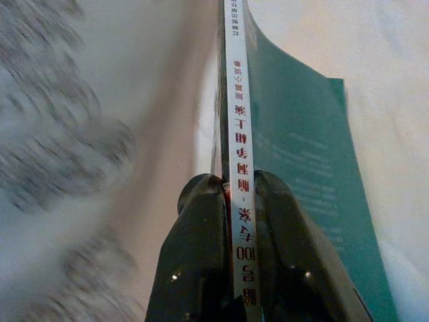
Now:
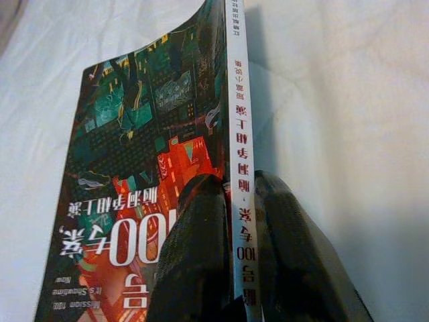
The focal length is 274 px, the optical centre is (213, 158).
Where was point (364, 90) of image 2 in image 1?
out of view
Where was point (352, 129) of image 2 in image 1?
out of view
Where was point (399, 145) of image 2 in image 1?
out of view
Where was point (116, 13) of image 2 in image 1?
out of view
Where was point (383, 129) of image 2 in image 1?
out of view
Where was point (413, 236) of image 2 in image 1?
out of view
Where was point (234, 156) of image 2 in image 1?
moved
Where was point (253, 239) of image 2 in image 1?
moved
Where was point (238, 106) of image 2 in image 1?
moved
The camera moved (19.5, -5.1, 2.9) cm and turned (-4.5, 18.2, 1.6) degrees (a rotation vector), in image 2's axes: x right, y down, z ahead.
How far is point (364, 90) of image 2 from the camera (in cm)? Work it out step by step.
Match in image 1: out of view, so can't triangulate
Depth by eye: about 12.0 cm
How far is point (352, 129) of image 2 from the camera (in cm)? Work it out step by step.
Match in image 1: out of view, so can't triangulate
Depth by eye: about 11.5 cm
